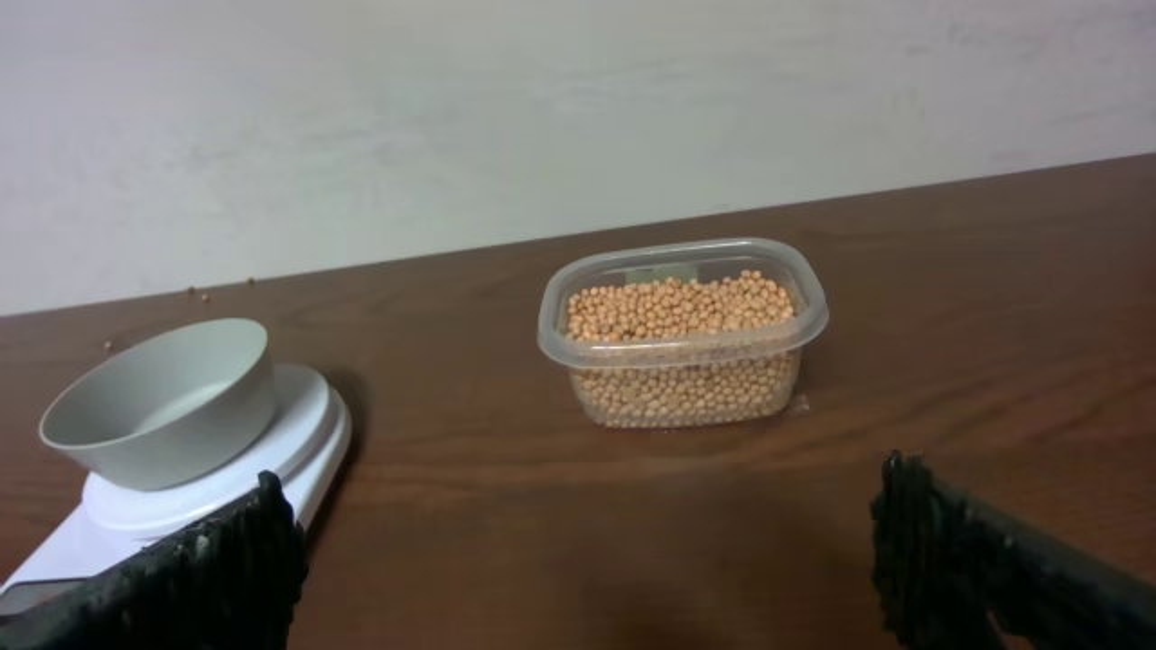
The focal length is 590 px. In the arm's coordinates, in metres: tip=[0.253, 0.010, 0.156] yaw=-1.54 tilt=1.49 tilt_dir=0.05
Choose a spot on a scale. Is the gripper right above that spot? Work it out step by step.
Scale: pixel (121, 517)
Spot straight below the gripper: below the picture
Gap right in the picture ≈ -0.267 m
Gap up in the picture ≈ 0.151 m
Picture right, in the arm's axes = (cos(yaw), sin(yaw)) = (cos(-1.54), sin(-1.54)) = (0.031, -1.000)
Picture up, in the arm's axes = (-sin(yaw), cos(yaw)) = (1.000, 0.031)
Move = gap right × picture right + gap up × picture up = -0.267 × (0.031, -1.000) + 0.151 × (1.000, 0.031) = (0.143, 0.272) m
New position = tip + move = (0.253, 0.010) + (0.143, 0.272) = (0.396, 0.282) m
Distance to move = √(0.143² + 0.272²) = 0.307 m
Lined up (within 0.02 m)? 0.307 ≥ 0.02, so no
